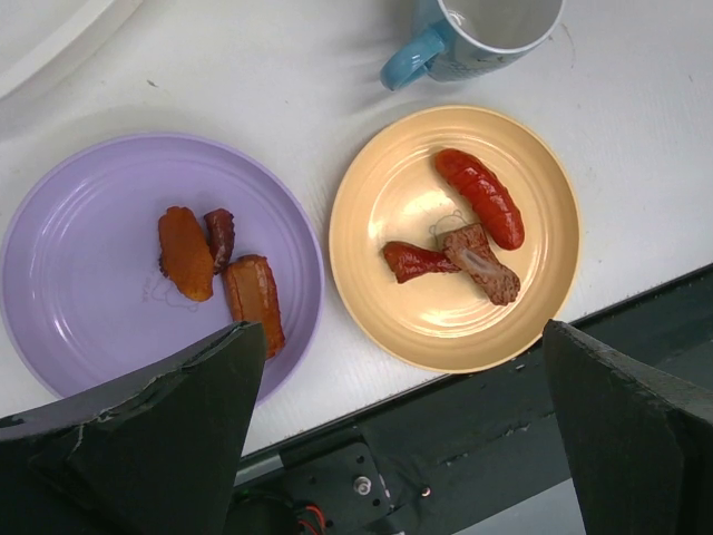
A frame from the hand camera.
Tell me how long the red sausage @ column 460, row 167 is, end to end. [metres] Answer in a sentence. Physically, the red sausage @ column 460, row 167 is about 0.091 m in length.
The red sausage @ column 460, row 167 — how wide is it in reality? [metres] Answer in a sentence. Width-wise, the red sausage @ column 460, row 167 comes in at 0.027 m.
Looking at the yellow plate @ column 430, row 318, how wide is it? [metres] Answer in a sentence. Measured across, the yellow plate @ column 430, row 318 comes to 0.197 m.
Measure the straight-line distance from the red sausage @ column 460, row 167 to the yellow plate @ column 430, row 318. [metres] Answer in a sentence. Measured point to point, the red sausage @ column 460, row 167 and the yellow plate @ column 430, row 318 are 0.118 m apart.
